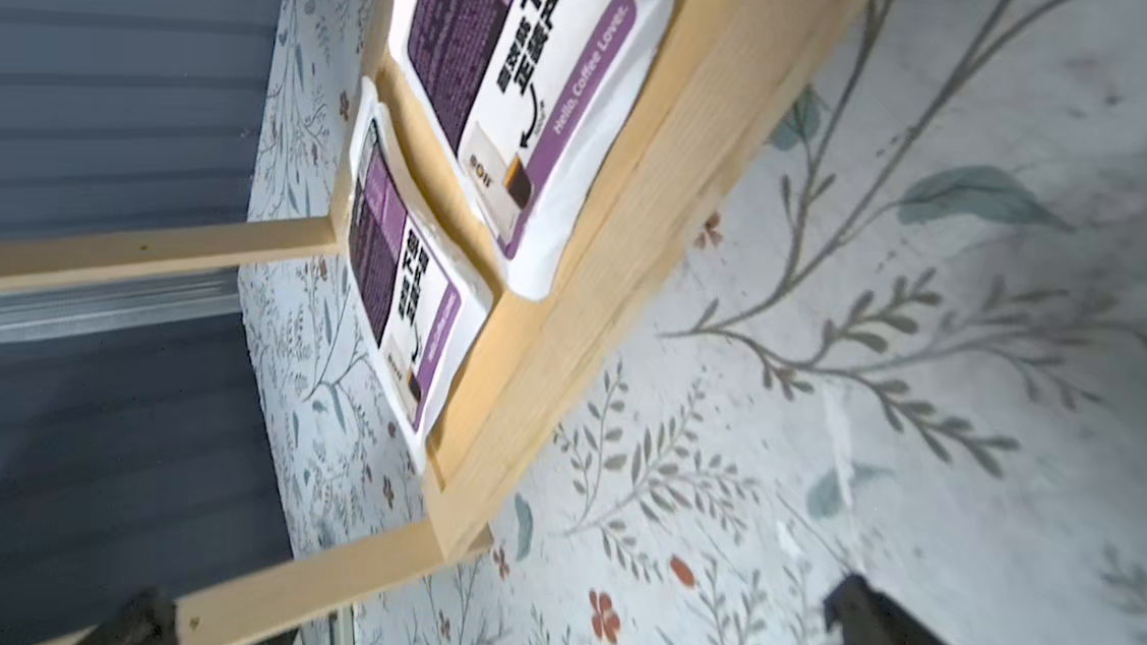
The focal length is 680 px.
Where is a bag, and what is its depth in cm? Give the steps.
Pixel: (420, 290)
Edge pixels: (370, 79), (447, 396)
Size in the image = √((447 − 370)² + (396 − 79)²) = 326 px
Actual size ≈ 13.3 cm
Distance = focal length × actual size / size in the image = 680 × 13.3 / 326 = 27.7 cm
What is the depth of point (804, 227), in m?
0.158
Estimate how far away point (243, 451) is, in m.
0.712
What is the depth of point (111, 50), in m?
0.549
